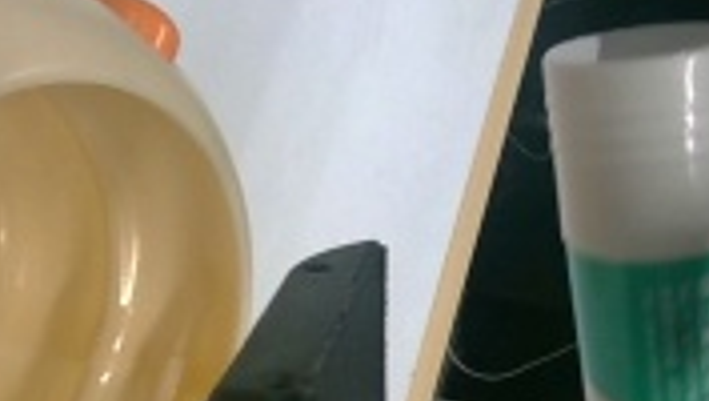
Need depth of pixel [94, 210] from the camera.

Roughly 16.7 centimeters.

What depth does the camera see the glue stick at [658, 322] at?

Roughly 12.2 centimeters.

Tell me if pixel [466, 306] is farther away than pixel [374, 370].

Yes.

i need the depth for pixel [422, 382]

Roughly 56.4 centimeters.

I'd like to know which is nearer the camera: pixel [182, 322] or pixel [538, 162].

Pixel [182, 322].

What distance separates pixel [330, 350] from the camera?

Roughly 8.3 centimeters.

